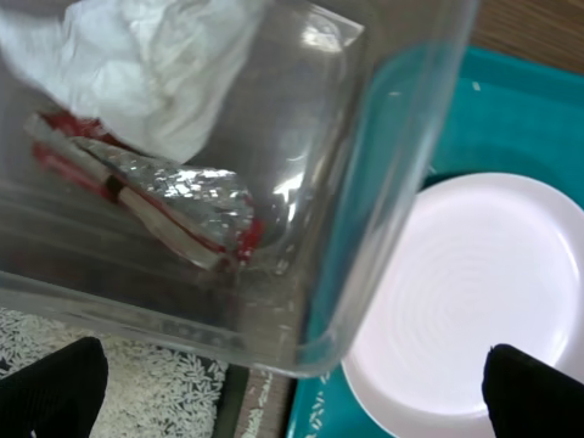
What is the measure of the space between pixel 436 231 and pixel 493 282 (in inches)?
2.21

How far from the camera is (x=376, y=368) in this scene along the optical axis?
25.8 cm

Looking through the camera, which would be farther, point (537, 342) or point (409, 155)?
point (537, 342)

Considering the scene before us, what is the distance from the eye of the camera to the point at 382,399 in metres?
0.260

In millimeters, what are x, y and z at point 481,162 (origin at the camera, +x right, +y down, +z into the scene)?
(123, -37, 256)

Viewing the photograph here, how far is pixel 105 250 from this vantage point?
0.784ft

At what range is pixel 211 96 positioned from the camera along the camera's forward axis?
229 mm

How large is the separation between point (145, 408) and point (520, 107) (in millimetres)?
309

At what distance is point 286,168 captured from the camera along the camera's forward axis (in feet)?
0.793

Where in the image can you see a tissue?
(138, 61)

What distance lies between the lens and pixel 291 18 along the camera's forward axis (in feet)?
0.755

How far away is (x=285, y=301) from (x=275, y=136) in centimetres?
10.4

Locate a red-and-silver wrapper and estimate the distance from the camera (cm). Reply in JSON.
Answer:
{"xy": [175, 200], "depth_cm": 21.5}

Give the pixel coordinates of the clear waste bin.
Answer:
(394, 183)

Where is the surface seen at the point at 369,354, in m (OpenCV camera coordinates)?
(0.050, 0.088, 0.256)

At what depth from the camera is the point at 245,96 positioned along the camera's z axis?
0.234 meters

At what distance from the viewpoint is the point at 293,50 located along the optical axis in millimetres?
233

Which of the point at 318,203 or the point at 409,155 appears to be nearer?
the point at 409,155

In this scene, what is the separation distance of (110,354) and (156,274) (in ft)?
0.186

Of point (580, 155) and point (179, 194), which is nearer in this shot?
point (179, 194)
